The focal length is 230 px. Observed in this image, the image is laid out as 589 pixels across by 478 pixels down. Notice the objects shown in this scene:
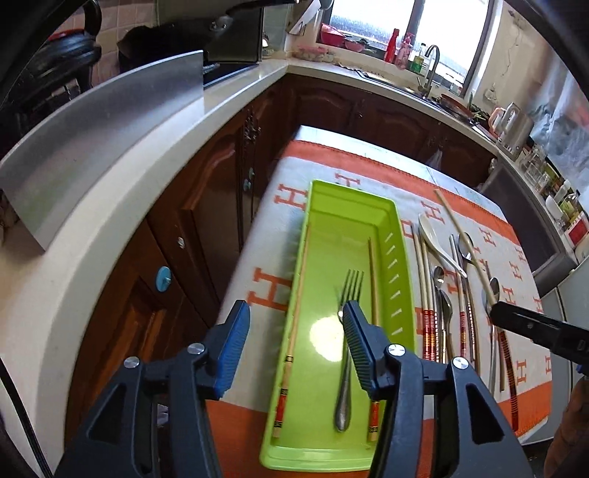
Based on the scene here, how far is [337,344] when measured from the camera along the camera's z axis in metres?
0.204

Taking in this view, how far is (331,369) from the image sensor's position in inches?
7.44

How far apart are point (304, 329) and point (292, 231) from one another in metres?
0.123

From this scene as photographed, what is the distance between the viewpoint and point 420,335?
22.0 centimetres

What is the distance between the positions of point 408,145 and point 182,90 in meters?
0.945

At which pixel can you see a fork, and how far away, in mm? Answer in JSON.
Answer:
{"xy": [342, 417], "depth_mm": 158}

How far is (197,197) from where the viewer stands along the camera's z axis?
361 mm

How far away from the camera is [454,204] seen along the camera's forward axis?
15.93 inches

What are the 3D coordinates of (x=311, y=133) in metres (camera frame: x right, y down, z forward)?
(0.041, -0.265, 0.469)

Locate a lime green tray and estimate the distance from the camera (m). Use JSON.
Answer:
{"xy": [350, 205], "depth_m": 0.294}

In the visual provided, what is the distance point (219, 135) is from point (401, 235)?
343 millimetres

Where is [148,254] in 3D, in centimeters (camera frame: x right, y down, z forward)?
(-17.9, 0.7, 24.0)

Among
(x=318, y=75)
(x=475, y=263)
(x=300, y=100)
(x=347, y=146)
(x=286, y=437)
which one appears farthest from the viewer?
(x=300, y=100)

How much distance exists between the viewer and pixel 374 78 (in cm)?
89.7

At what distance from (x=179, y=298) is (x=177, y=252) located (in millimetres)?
89

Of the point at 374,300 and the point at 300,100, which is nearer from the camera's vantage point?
the point at 374,300

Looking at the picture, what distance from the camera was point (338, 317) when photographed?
0.221m

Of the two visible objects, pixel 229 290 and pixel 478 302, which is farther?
pixel 478 302

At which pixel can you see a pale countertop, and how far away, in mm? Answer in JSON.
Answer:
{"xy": [110, 220], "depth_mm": 137}

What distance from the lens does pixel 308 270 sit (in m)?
0.249
